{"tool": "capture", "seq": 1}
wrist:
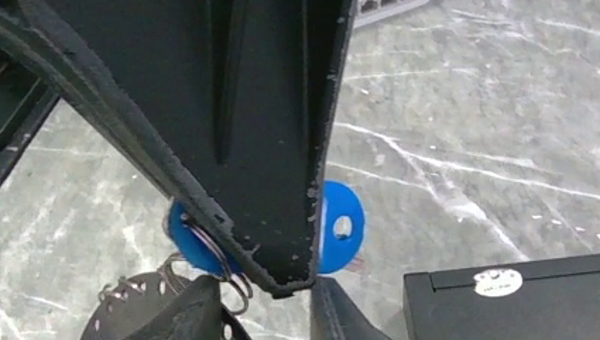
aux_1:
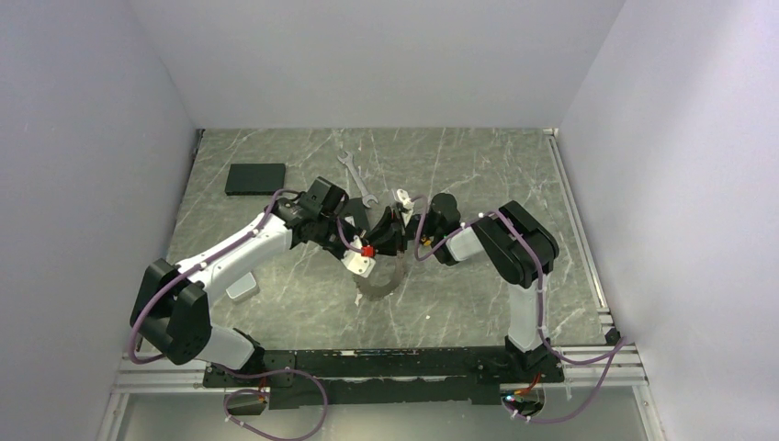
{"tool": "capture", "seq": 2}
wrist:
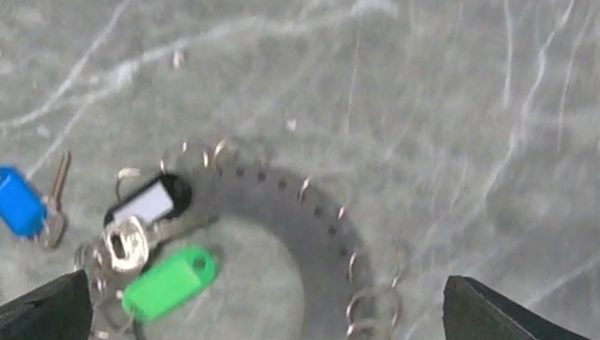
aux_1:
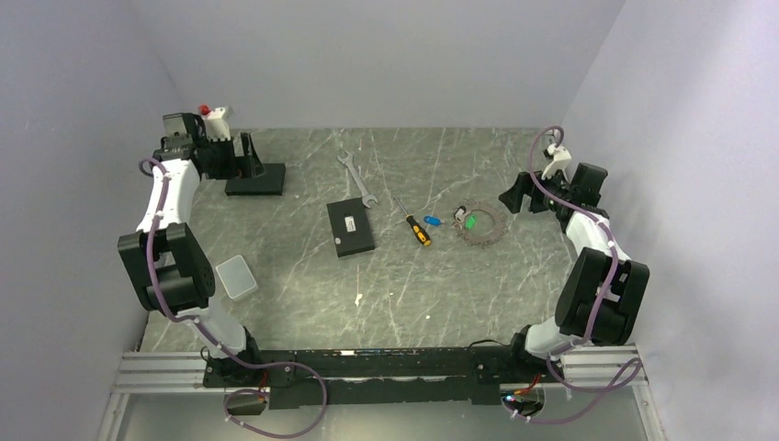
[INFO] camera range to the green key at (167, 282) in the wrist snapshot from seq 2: 289 millimetres
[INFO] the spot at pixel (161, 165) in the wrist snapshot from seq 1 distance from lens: 113 millimetres
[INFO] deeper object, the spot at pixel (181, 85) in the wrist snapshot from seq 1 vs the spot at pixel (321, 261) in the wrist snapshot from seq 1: the spot at pixel (321, 261) in the wrist snapshot from seq 1
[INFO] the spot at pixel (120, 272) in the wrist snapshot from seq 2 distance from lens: 302 millimetres
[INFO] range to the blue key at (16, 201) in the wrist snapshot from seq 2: 325 millimetres
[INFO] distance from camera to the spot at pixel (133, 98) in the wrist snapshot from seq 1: 110 millimetres
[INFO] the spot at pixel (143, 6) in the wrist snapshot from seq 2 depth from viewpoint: 351 millimetres
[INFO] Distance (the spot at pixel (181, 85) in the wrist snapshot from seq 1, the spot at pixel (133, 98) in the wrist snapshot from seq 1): 9 millimetres
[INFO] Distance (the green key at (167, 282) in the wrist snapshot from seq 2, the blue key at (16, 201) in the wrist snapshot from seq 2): 103 millimetres
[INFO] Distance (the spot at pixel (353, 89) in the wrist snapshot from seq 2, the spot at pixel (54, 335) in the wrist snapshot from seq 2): 214 millimetres
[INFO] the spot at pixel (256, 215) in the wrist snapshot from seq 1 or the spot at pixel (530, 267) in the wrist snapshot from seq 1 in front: the spot at pixel (256, 215) in the wrist snapshot from seq 1
